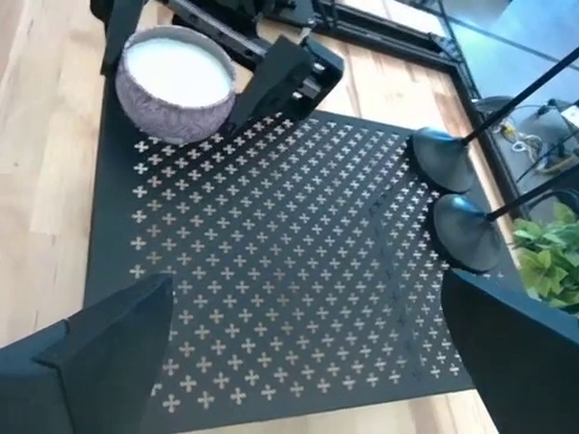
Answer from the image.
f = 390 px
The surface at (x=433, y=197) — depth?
32.3 cm
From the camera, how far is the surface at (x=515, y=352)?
7.9 cm
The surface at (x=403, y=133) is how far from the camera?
34.9 cm
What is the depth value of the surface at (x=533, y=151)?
266.1 cm
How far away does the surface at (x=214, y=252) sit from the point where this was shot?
22.0 cm
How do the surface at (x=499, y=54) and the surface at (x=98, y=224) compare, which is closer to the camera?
the surface at (x=98, y=224)
